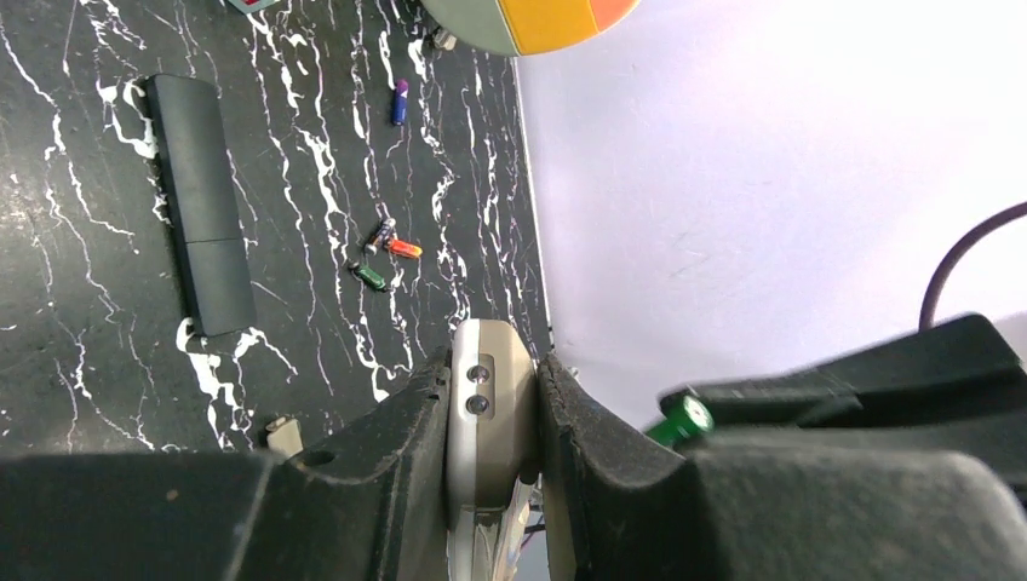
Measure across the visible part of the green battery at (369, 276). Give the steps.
Real span ≈ 4.4 cm
Endpoints: (347, 261), (388, 290)
Span in pixels = √((388 − 347)² + (290 − 261)²) = 50 px
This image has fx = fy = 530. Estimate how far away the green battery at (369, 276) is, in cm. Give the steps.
Distance from the camera = focal length × real span / span in pixels = 530 × 4.4 / 50 = 46.6 cm
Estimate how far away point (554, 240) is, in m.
0.831
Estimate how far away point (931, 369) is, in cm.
18.2
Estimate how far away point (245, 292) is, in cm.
32.7
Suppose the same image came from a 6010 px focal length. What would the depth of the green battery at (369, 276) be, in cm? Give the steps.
Distance from the camera = focal length × real span / span in pixels = 6010 × 4.4 / 50 = 528.9 cm
